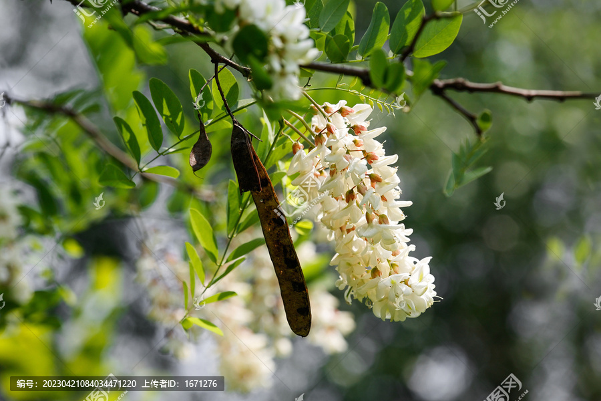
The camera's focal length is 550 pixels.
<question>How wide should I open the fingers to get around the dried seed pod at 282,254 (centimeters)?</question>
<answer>Around 1.0 cm.</answer>
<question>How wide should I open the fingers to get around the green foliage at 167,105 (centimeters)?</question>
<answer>Around 1.3 cm.</answer>
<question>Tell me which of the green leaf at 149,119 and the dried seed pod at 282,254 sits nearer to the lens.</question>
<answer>The dried seed pod.</answer>
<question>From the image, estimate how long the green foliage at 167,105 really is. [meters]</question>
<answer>Around 0.028 m.</answer>
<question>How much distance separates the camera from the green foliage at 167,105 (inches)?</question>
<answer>Around 9.8 in.</answer>
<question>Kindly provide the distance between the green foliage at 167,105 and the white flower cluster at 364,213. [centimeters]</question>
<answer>Around 10.1 cm.</answer>
